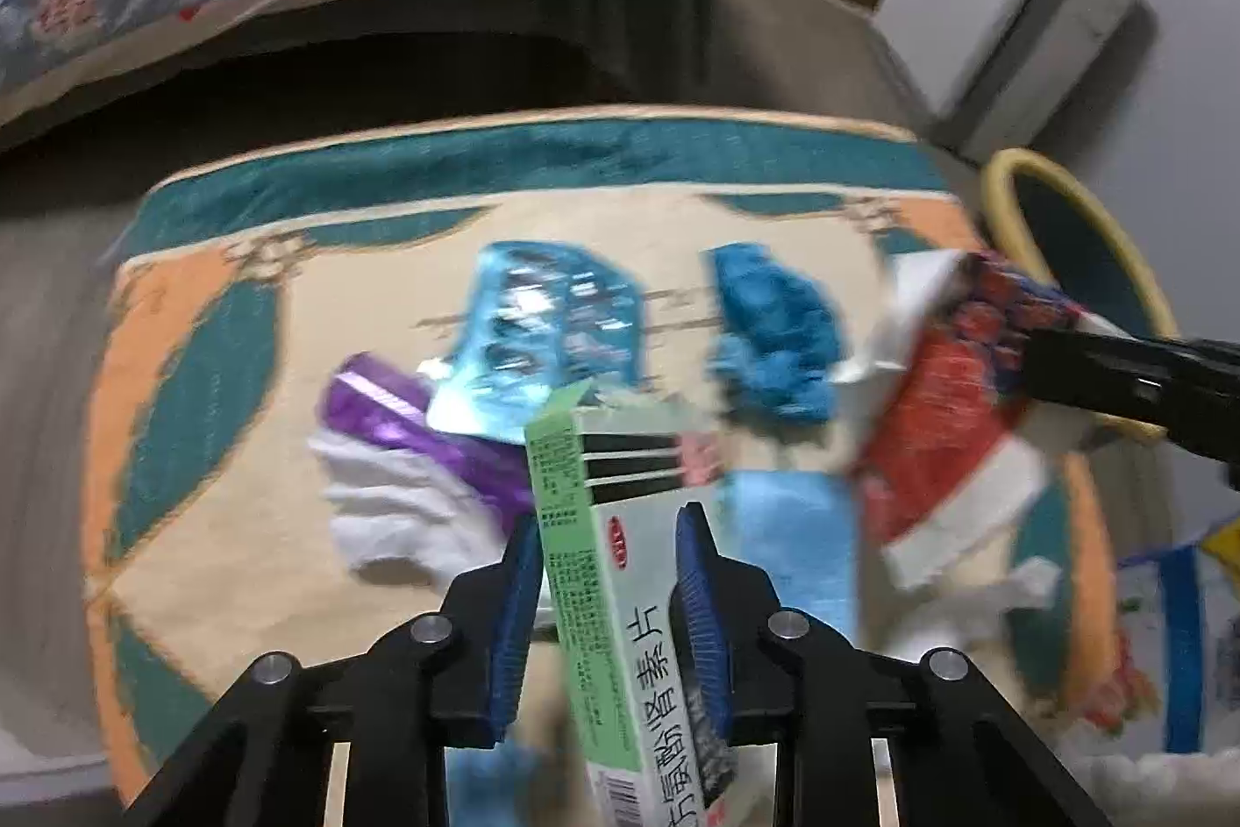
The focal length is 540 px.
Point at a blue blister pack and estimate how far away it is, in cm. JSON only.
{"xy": [552, 331], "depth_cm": 19.1}
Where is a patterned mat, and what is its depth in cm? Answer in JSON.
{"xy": [201, 445], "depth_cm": 16.7}
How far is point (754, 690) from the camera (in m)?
0.068
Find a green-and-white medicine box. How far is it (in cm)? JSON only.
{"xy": [613, 647], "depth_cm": 9.6}
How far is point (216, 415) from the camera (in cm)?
17.4
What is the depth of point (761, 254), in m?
0.190
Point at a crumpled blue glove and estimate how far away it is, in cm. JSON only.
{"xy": [775, 340], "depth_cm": 19.2}
